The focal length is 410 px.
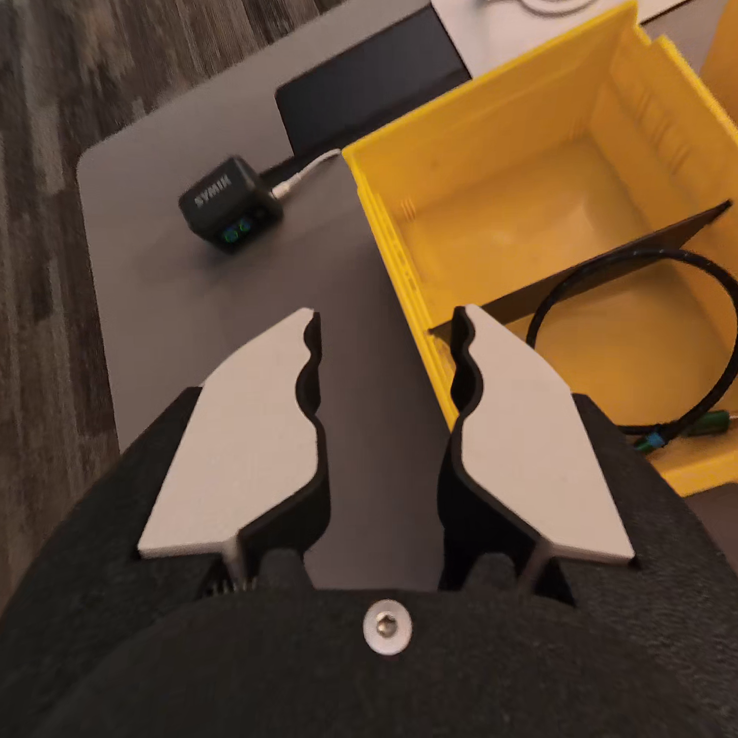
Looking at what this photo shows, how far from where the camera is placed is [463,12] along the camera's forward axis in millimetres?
378

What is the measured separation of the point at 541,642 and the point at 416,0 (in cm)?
54.9

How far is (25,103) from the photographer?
1.79 m

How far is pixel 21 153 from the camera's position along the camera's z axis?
1.74 metres

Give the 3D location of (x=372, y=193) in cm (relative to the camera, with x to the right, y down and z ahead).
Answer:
(0.5, -14.4, 32.5)

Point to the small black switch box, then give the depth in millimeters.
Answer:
(230, 205), 364 millimeters

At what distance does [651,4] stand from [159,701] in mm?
526

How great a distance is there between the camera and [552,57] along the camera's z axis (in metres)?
0.26

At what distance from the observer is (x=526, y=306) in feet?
0.97

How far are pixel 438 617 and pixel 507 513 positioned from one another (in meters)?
0.02

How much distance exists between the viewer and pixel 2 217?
1716 millimetres

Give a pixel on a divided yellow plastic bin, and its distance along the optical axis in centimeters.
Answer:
(697,448), 26.8 centimeters

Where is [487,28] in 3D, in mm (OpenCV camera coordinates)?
(117, -331, 368)

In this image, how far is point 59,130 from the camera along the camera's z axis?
1.69m

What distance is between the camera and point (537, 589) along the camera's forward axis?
67 mm

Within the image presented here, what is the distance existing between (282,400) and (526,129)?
0.33 metres
